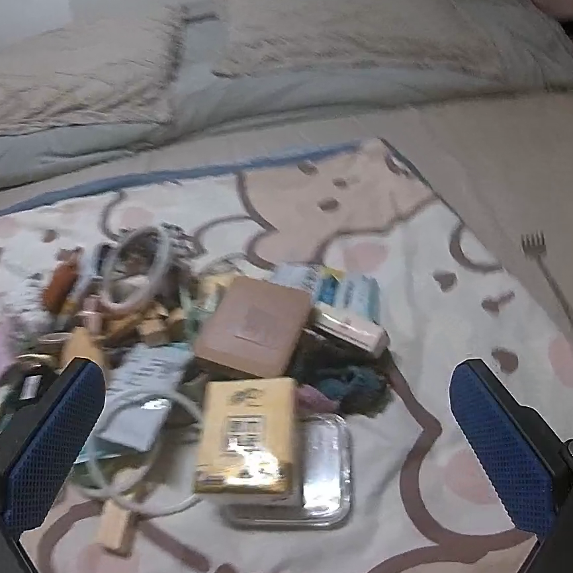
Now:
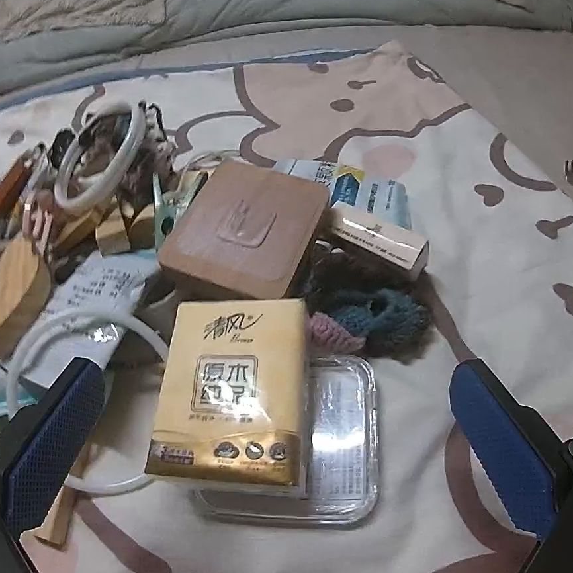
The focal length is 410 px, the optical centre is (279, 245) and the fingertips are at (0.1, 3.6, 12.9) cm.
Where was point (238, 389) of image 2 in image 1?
[252, 436]
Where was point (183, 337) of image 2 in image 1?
[213, 405]
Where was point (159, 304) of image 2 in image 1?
[193, 382]
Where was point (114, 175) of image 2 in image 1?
[152, 288]
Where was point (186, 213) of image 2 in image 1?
[210, 318]
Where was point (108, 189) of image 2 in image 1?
[148, 297]
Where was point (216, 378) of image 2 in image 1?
[237, 430]
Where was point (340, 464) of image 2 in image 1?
[323, 485]
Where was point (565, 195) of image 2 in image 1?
[509, 274]
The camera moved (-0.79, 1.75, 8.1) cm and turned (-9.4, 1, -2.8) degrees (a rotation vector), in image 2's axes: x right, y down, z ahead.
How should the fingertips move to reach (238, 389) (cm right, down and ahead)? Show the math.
In image 1: (252, 436)
Lens distortion: too large to triangulate
Depth ~ 13.5 cm
Right of the camera ~ -1.4 cm
Down from the camera ~ 5.0 cm
From the fingertips = (right, down, depth) - fingertips = (-1.4, 5.0, 13.5) - (0.1, 3.6, 12.9) = (-1.5, 1.4, 0.6) cm
Would the fingertips close on that exact spot? maybe
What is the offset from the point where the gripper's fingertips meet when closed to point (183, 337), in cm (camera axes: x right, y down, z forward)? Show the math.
In image 1: (213, 405)
Lens distortion: too large to triangulate
Depth ~ 15.4 cm
Right of the camera ~ -3.7 cm
Down from the camera ~ 3.6 cm
From the fingertips = (right, down, depth) - fingertips = (-3.7, 3.6, 15.4) - (0.1, 3.6, 12.9) = (-3.8, 0.0, 2.5) cm
Would the fingertips close on that exact spot? no
